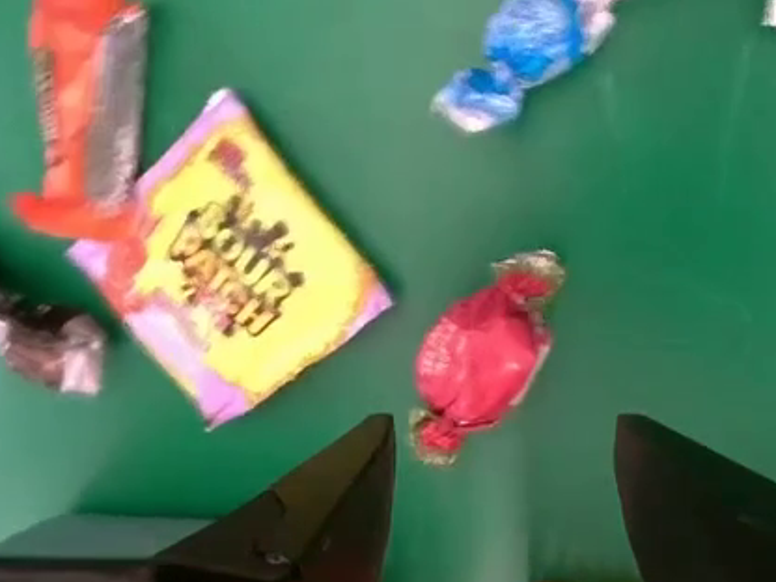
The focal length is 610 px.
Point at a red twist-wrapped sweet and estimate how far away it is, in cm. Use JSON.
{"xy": [484, 351], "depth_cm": 15.4}
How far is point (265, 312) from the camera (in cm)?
17.7
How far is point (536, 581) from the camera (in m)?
0.198
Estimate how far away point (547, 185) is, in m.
0.161
